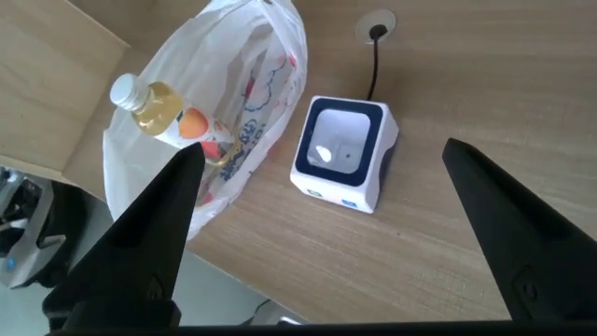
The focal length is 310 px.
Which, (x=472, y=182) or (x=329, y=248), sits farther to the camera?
(x=329, y=248)

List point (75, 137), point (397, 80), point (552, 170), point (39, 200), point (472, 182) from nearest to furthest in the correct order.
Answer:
point (472, 182), point (552, 170), point (397, 80), point (75, 137), point (39, 200)

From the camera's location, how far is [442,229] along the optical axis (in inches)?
12.67

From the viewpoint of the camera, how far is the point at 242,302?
46.52 inches

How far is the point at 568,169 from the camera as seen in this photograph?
0.29 m

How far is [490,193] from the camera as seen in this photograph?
0.294 ft

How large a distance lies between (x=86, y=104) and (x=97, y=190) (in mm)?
224

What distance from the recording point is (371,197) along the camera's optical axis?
330mm

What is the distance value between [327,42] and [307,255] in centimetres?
32.0

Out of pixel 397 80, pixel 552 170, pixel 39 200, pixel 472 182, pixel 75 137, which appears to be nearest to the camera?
pixel 472 182

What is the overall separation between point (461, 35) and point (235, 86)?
0.34 meters

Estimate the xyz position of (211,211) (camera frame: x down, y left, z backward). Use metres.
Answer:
(0.060, 0.118, -0.413)

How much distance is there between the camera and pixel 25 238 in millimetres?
1678

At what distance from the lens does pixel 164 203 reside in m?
0.09

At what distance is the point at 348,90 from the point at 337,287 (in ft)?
0.85

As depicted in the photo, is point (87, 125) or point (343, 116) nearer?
point (343, 116)

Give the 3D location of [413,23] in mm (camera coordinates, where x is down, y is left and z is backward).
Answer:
(-199, -161, -422)

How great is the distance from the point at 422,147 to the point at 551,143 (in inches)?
4.82

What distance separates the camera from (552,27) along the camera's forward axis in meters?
0.34

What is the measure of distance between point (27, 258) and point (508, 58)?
2.21m

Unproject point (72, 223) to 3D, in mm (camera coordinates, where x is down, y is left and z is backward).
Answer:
(326, 1299, -1736)

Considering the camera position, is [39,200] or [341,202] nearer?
[341,202]

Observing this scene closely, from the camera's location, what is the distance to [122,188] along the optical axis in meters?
0.38
